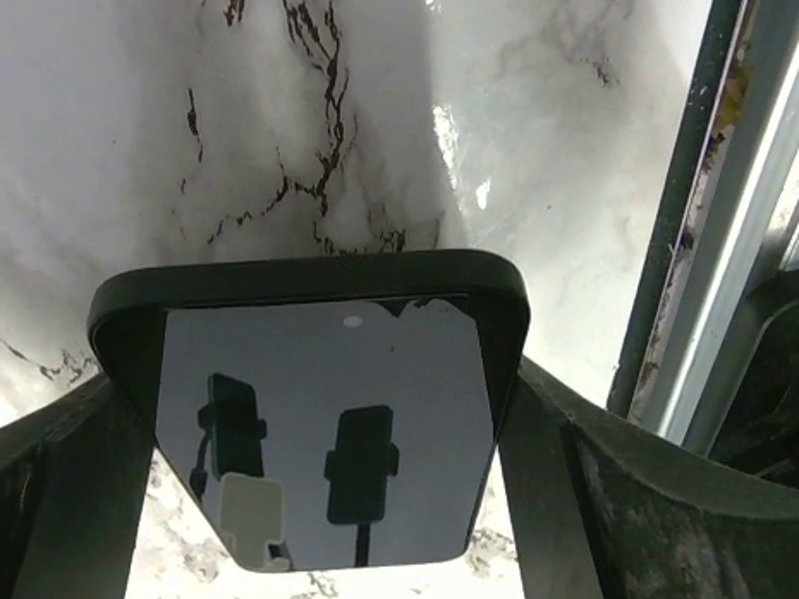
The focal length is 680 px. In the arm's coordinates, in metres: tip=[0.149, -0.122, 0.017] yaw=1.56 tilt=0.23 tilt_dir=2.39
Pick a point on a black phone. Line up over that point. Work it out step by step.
Black phone: at (322, 395)
Where the gripper would land: (327, 367)
Offset right in the picture ≈ -0.003 m
Offset up in the picture ≈ 0.012 m, after correcting for the viewing angle (in raw pixels, the point is below the landing spot)
Picture right, in the arm's axes = (cos(yaw), sin(yaw)) = (cos(1.56), sin(1.56)) = (0.011, 1.000)
Picture up, in the arm's axes = (-sin(yaw), cos(yaw)) = (-1.000, 0.011)
Move = offset right × picture right + offset up × picture up = -0.003 × (0.011, 1.000) + 0.012 × (-1.000, 0.011) = (-0.012, -0.003) m
New position = tip + move = (0.149, -0.122) + (-0.012, -0.003) = (0.137, -0.125) m
Distance to move = √((-0.012)² + (-0.003)²) = 0.012 m
Lined up before the move (within 0.02 m)? 0.012 < 0.02, so yes
